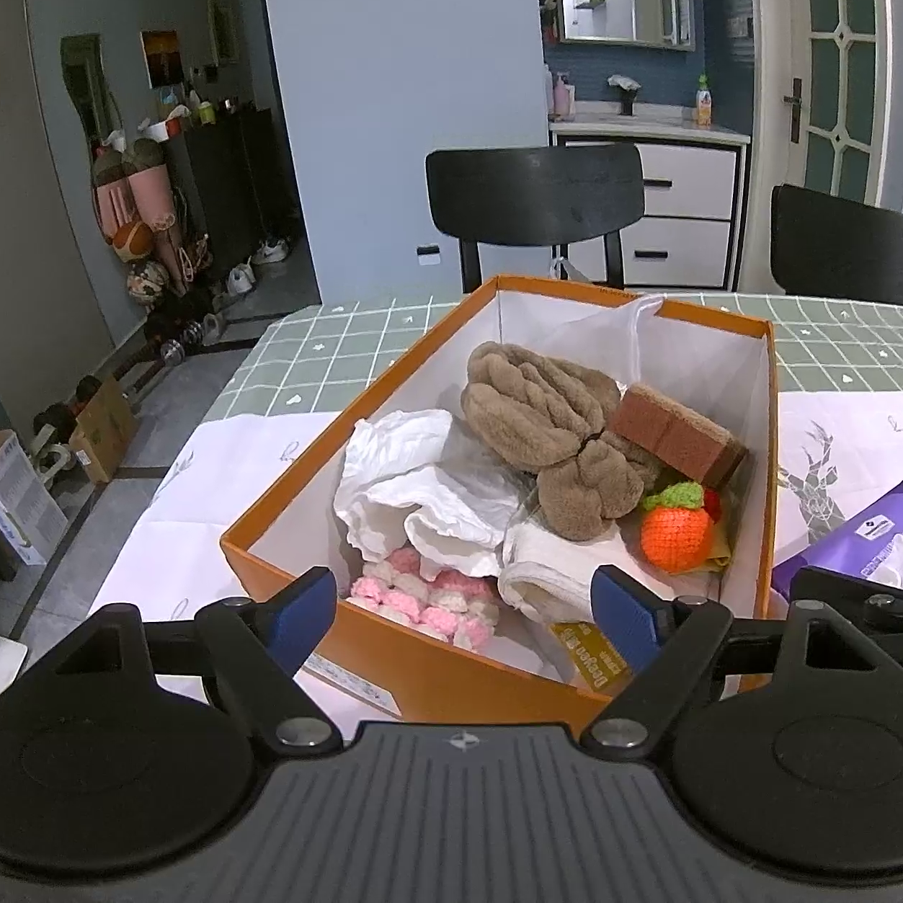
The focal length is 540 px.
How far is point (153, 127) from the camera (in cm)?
197.5
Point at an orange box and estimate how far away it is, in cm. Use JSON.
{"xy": [432, 669], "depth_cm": 18.4}
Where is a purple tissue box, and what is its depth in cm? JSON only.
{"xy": [879, 543], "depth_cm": 20.4}
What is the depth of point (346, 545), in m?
0.280
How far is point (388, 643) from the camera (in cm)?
18.7
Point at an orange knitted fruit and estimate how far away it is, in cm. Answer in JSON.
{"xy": [677, 532], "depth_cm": 26.2}
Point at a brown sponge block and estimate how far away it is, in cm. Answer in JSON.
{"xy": [677, 432], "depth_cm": 27.6}
